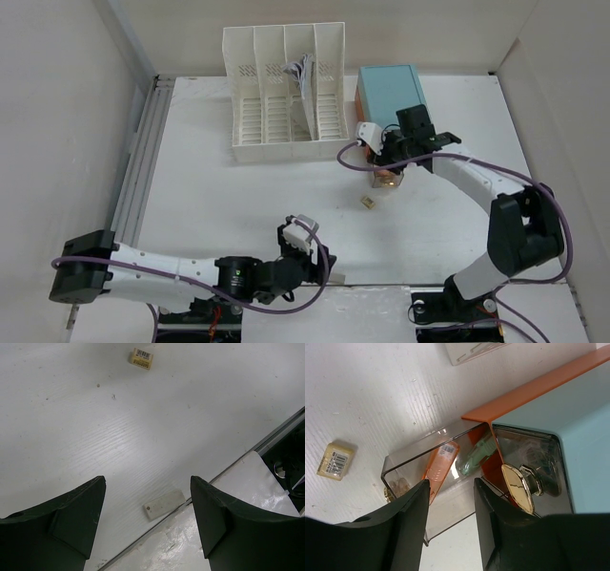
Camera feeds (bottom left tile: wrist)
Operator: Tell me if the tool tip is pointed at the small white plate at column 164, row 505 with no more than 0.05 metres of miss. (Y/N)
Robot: N
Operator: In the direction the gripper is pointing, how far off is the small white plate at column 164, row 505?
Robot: Something like 2.3 centimetres.
